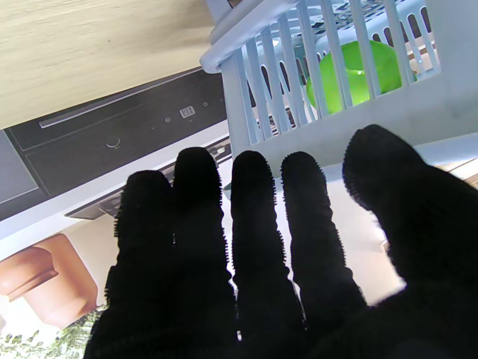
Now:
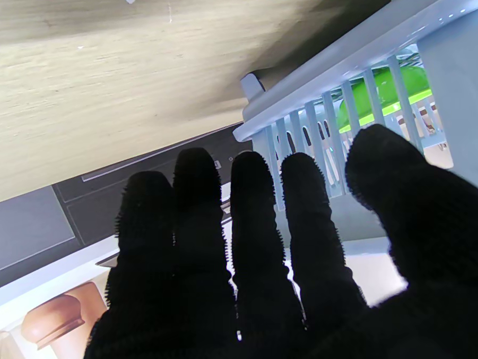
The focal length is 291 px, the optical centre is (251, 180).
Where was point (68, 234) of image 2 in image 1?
[30, 185]
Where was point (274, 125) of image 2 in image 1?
[244, 49]
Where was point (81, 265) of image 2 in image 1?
[49, 216]
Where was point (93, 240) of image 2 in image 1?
[60, 191]
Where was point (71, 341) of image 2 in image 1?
[46, 292]
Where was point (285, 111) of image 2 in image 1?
[255, 27]
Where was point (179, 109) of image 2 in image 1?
[137, 34]
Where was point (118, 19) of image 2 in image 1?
out of view
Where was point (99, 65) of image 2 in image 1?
out of view
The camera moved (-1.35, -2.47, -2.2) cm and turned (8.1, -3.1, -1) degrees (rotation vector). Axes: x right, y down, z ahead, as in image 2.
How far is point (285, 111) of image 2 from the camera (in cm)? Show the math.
Same point in image 1: (255, 27)
Lens distortion: small
Corrected for the turn = (255, 27) rotated by (-8.1, 3.1, 1) degrees = (272, 76)
Disparity in y = 76 - 111 = -35 px
Pixels from centre = 76 - 180 = -104 px
Depth = (focal length * move down - pixels from centre * move ahead) / disparity = (291 * (-2.47) - (-104) * (-2.2)) / (-35) = (-718.77 - 228.8) / (-35) = -947.57 / (-35) = 27.1 cm
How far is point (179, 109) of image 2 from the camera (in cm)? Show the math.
Same point in image 1: (137, 34)
Lens distortion: small
Corrected for the turn = (137, 34) rotated by (-8.1, 3.1, 1) degrees = (163, 83)
Disparity in y = 83 - 109 = -26 px
Pixels from centre = 83 - 180 = -97 px
Depth = (focal length * move down - pixels from centre * move ahead) / disparity = (291 * (-2.47) - (-97) * (-2.2)) / (-26) = (-718.77 - 213.4) / (-26) = -932.17 / (-26) = 35.9 cm
